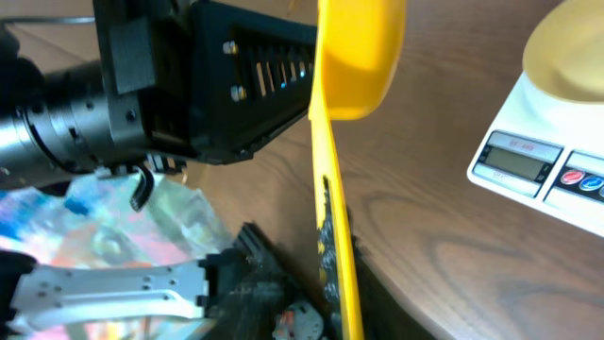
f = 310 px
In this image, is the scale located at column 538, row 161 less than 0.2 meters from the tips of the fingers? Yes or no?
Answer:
no
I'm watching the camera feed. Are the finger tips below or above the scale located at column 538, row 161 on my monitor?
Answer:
below
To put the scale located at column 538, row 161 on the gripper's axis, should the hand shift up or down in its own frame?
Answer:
down
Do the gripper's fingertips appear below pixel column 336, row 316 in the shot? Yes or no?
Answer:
no
